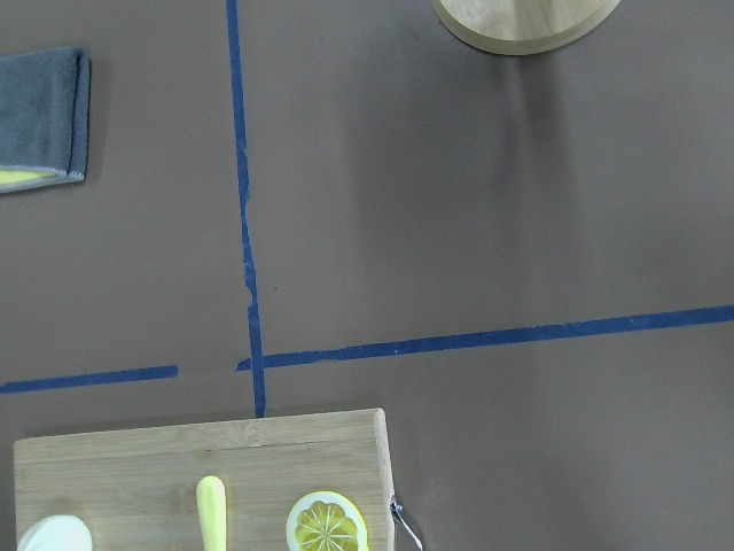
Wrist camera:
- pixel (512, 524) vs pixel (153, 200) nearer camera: pixel (512, 524)
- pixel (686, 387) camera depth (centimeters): 34.3
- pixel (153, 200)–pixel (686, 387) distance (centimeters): 43.4
